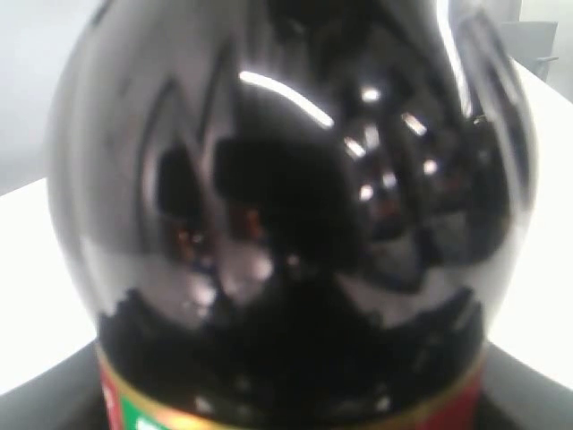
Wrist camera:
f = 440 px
Looking at this photo, what's the depth of the point at <547, 236> in m?
0.350 m

In terms of distance from the camera, does the point at <549, 182> exceed the point at <572, 238>? (yes/no)
Yes

Measure the point at <551, 38> to the point at <14, 334>, straight line. [m]
2.898 m

quick check: the point at <551, 38> or the point at <14, 334> closer to cam?
The point at <14, 334>

Distance between the point at <547, 236> and the point at <525, 55> please
[m]
2.532 m

Estimate how far from the lens the point at <551, 136> is. [m]
0.585 m

How far does the camera sit from the point at <525, 55> in m?
2.471 m

